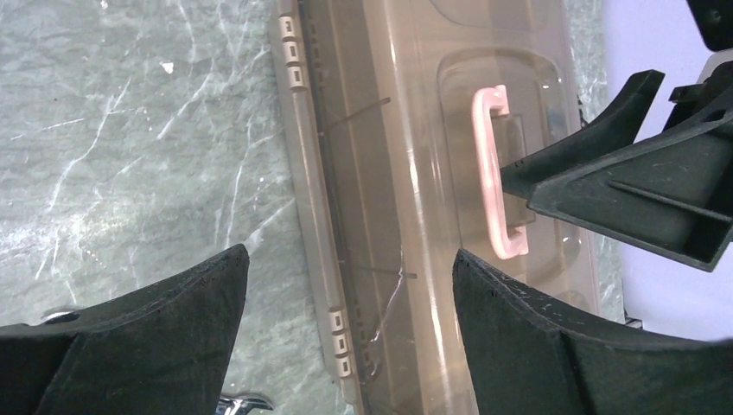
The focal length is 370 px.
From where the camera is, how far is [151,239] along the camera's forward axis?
340 mm

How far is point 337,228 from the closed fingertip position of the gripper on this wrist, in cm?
15.8

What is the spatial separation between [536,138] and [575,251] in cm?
10.0

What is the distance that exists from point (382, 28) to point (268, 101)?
0.202 meters

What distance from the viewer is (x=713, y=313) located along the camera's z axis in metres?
0.669

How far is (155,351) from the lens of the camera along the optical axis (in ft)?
0.270

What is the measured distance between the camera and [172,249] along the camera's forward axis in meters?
0.349

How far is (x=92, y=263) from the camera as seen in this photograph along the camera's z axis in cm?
31.8

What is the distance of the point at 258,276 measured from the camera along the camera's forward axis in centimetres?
38.7

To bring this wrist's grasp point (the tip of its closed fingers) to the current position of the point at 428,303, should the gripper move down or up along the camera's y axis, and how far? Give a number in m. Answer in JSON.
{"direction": "down", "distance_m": 0.043}

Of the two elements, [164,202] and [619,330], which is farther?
[164,202]

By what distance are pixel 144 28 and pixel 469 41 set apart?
295mm

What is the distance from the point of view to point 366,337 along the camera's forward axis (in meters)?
0.302

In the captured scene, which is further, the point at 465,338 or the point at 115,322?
the point at 465,338

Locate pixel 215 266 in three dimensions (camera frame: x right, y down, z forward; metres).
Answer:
(-0.047, 0.018, 0.115)

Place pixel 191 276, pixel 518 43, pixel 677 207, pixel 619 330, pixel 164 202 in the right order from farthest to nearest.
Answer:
1. pixel 164 202
2. pixel 518 43
3. pixel 677 207
4. pixel 191 276
5. pixel 619 330

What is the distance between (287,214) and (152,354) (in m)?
0.327

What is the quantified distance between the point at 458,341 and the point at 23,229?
347mm

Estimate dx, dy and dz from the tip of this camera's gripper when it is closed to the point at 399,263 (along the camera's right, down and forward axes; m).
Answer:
(0.029, 0.018, 0.102)

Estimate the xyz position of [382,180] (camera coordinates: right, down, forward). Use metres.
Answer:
(0.011, -0.020, 0.253)

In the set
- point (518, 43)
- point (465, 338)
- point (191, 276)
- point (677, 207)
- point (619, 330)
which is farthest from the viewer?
point (518, 43)

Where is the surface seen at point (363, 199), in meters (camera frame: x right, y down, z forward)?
(-0.002, -0.008, 0.276)

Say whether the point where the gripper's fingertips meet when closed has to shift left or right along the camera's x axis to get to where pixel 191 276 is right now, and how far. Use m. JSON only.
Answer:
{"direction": "left", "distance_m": 0.044}

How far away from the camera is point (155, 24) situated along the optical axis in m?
0.347

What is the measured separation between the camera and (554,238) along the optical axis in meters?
0.294

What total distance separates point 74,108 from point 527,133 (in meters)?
0.374

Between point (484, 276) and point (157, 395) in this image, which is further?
point (484, 276)
